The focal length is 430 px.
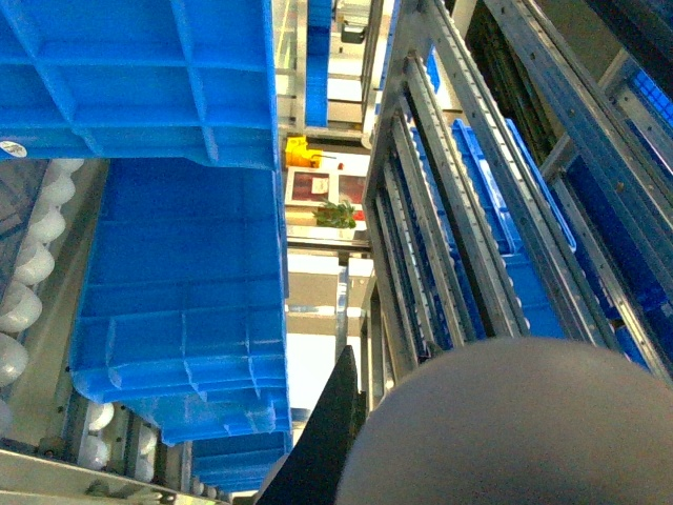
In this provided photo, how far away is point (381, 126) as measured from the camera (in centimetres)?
106.3

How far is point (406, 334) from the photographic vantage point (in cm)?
104.1

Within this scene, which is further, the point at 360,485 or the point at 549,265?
the point at 549,265

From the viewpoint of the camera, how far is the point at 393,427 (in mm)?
69

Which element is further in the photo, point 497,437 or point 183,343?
point 183,343

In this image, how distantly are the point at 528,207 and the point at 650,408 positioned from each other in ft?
1.901

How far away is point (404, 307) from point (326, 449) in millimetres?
999

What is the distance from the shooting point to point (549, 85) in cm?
54.1

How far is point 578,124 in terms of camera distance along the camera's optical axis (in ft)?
1.611

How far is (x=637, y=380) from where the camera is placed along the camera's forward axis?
65 mm

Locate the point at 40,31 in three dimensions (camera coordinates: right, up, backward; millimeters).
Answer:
(-98, 74, -133)

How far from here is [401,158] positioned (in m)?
1.039

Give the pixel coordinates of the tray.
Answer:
[237,284]

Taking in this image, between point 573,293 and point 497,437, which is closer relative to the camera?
point 497,437

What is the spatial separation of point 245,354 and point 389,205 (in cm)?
94.0

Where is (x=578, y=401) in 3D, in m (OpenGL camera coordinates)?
(0.034, -0.021, -0.061)

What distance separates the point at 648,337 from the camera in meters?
1.027

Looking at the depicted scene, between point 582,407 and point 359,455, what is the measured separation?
0.116 ft
